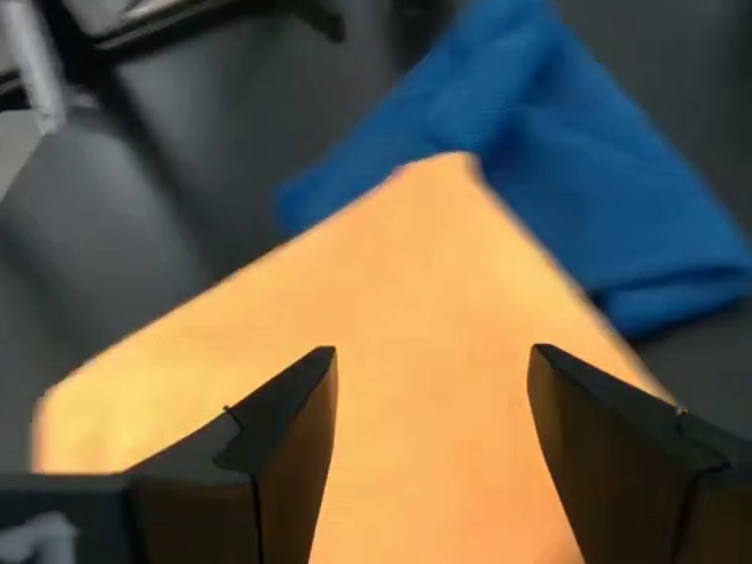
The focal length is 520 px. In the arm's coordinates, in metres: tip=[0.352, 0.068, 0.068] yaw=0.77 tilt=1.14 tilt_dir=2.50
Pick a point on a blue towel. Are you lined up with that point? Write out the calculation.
Blue towel: pixel (510, 97)
Going straight down, the gripper lands at: (485, 477)
Error right in the image ≈ 0.038 m
Error up in the image ≈ 0.180 m
Image right, in the arm's axes = (cos(yaw), sin(yaw)) = (cos(0.77), sin(0.77)) = (0.718, 0.696)
Image up, in the arm's axes = (-sin(yaw), cos(yaw)) = (-0.696, 0.718)
Move = error right × image right + error up × image up = 0.038 × (0.718, 0.696) + 0.180 × (-0.696, 0.718) = (-0.098, 0.156) m
New position = tip + move = (0.352, 0.068) + (-0.098, 0.156) = (0.254, 0.224) m
Distance to move = √((-0.098)² + 0.156²) = 0.184 m
Lined up (within 0.02 m)? 0.184 ≥ 0.02, so no
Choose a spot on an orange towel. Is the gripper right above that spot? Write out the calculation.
Orange towel: pixel (416, 283)
Going straight down, the gripper lands at: (485, 477)
Error right in the image ≈ -0.015 m
Error up in the image ≈ 0.073 m
Image right, in the arm's axes = (cos(yaw), sin(yaw)) = (cos(0.77), sin(0.77)) = (0.718, 0.696)
Image up, in the arm's axes = (-sin(yaw), cos(yaw)) = (-0.696, 0.718)
Move = error right × image right + error up × image up = -0.015 × (0.718, 0.696) + 0.073 × (-0.696, 0.718) = (-0.062, 0.042) m
New position = tip + move = (0.352, 0.068) + (-0.062, 0.042) = (0.290, 0.110) m
Distance to move = √((-0.062)² + 0.042²) = 0.075 m
Lined up (within 0.02 m)? 0.075 ≥ 0.02, so no
